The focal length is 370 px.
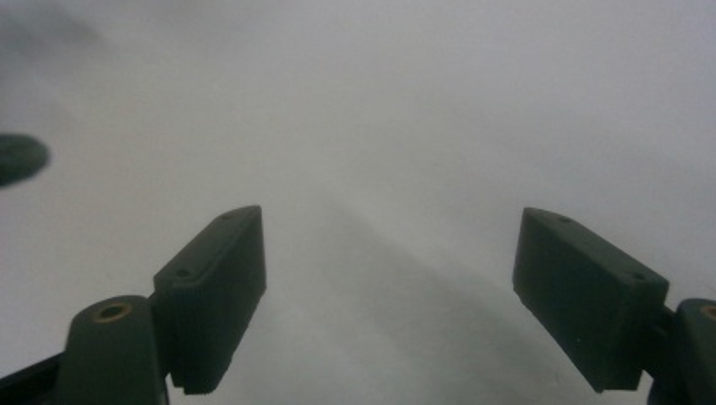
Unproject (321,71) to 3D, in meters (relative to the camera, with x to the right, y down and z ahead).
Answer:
(-0.018, -0.067, 0.188)

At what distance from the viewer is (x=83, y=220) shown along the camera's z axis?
167 mm

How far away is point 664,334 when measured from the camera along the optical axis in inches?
2.43

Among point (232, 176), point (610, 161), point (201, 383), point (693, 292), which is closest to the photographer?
point (201, 383)

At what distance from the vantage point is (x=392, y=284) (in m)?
0.131

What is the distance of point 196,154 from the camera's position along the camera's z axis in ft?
0.575

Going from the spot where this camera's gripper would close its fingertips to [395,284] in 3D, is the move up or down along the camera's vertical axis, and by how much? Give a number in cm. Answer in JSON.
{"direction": "down", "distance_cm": 2.3}

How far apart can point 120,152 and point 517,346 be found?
196mm

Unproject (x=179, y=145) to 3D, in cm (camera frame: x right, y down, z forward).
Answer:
(-8.7, -2.8, 18.0)

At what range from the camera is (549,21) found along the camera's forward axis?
0.180 m

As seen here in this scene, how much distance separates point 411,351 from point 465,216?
5.3 centimetres

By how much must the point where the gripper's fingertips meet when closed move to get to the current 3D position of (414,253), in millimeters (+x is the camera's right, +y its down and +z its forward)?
(12, 12, 22)

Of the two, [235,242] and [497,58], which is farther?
[497,58]

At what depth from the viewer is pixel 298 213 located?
151mm

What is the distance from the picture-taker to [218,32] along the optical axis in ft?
0.721

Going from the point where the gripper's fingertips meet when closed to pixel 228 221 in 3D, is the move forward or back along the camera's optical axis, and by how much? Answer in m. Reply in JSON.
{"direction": "back", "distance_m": 0.026}

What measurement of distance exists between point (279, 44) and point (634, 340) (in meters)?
0.203

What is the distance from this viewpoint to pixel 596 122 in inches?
5.84

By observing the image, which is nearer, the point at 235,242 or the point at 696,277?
the point at 235,242

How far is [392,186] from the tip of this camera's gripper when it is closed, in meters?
0.040

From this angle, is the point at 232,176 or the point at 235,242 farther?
the point at 232,176

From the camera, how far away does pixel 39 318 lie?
0.147 m

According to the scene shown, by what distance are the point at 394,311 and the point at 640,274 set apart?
7.6 cm

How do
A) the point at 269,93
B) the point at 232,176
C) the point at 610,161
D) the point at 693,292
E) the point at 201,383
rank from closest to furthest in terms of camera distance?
the point at 201,383 < the point at 693,292 < the point at 610,161 < the point at 232,176 < the point at 269,93

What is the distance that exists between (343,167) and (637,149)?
0.115m

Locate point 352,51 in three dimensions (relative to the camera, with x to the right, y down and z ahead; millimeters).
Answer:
(-3, -79, 192)

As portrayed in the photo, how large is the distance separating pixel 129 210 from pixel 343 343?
11.6 cm
